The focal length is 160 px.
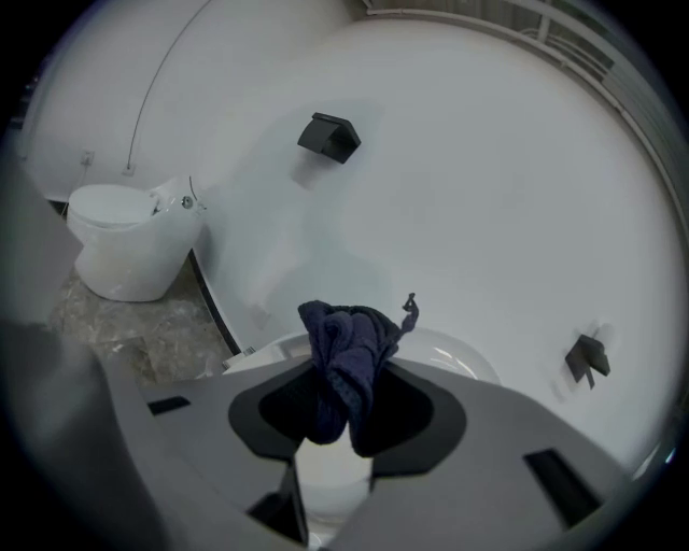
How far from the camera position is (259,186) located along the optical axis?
635mm

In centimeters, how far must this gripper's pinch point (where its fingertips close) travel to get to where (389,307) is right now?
35.0

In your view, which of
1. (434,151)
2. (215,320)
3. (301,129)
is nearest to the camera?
(434,151)

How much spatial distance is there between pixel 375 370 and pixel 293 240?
21.45 inches

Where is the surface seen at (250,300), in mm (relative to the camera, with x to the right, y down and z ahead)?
(-422, 104, 640)

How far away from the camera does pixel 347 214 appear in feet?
1.579

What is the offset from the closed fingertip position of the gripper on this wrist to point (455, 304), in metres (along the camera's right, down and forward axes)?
(0.285, 0.017, 0.265)

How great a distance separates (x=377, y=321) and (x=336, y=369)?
0.129 feet

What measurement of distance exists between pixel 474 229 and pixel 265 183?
0.802 metres

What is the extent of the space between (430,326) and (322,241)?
404 millimetres

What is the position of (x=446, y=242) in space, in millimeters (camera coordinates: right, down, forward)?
(256, -89, 382)

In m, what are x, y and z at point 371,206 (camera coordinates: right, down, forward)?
(0.071, -0.208, 0.454)

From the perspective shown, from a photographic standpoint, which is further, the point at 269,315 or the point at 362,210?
the point at 269,315

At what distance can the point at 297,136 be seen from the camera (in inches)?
22.15

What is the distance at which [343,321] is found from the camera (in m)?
0.096

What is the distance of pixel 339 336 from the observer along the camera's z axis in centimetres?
9.2

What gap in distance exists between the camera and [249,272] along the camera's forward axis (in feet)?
2.117

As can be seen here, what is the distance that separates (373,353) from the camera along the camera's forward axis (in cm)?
8.9

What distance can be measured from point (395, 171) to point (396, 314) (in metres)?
0.418

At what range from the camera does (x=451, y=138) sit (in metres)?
0.357

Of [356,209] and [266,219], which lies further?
[266,219]

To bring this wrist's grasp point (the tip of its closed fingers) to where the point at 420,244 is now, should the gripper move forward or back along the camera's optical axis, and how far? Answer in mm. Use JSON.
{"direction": "forward", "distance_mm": 299}

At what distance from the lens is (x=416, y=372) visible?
7.7 centimetres

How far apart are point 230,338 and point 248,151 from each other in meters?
1.021

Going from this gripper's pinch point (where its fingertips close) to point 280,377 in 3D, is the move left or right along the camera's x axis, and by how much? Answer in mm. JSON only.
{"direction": "left", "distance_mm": 27}

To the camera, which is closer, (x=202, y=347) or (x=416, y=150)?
(x=416, y=150)

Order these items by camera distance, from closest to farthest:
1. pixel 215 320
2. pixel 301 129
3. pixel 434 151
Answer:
pixel 434 151, pixel 301 129, pixel 215 320
